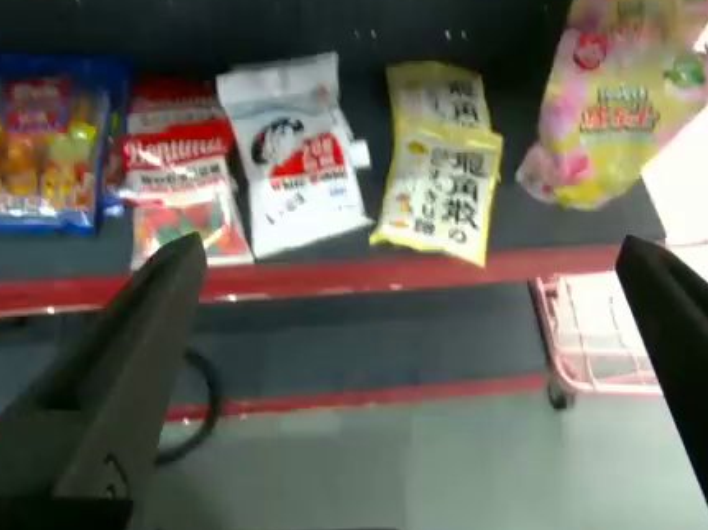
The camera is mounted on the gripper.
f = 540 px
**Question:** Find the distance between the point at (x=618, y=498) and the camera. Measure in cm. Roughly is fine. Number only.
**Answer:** 101

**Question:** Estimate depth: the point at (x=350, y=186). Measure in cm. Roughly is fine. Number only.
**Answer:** 62

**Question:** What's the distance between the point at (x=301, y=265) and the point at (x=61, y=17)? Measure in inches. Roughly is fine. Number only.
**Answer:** 15

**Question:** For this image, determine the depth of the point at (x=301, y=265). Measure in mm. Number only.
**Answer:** 599

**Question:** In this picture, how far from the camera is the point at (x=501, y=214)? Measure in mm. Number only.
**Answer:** 661

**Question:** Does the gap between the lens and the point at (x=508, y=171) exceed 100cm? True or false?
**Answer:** false

